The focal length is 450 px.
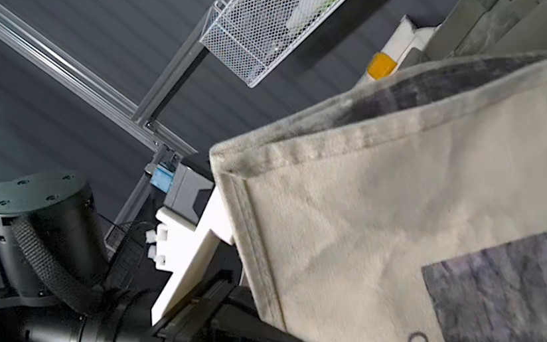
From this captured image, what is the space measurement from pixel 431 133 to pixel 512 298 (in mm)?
89

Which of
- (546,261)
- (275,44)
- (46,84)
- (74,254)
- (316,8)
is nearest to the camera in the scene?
(546,261)

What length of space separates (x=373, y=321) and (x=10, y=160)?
89.4 centimetres

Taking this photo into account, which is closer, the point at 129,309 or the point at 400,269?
the point at 400,269

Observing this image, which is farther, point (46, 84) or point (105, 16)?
point (46, 84)

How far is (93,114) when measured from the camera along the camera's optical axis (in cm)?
105.8

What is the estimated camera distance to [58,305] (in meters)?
0.280

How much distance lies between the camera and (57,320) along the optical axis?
0.280 m

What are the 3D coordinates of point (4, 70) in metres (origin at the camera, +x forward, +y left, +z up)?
(0.977, 0.565, 0.197)

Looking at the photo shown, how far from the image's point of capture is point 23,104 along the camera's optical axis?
97.4 centimetres

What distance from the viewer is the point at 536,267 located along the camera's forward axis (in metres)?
0.219

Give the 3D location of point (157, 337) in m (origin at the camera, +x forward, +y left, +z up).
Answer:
(0.246, 0.063, -0.085)

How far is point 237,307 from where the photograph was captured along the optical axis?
26.6cm

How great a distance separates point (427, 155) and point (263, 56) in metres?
0.489

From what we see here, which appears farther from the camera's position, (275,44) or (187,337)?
(275,44)

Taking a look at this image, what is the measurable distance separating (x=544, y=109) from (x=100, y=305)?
0.271 m

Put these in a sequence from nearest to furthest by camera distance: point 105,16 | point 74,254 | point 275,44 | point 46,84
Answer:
point 74,254 → point 275,44 → point 105,16 → point 46,84

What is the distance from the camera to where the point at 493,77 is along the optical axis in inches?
8.90

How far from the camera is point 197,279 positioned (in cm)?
26.9

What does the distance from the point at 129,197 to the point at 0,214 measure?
2.635ft

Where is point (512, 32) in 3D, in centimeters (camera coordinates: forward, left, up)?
(38.2, -21.1, 11.4)

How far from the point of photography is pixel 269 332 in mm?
251

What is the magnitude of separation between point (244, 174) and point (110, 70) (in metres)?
0.862
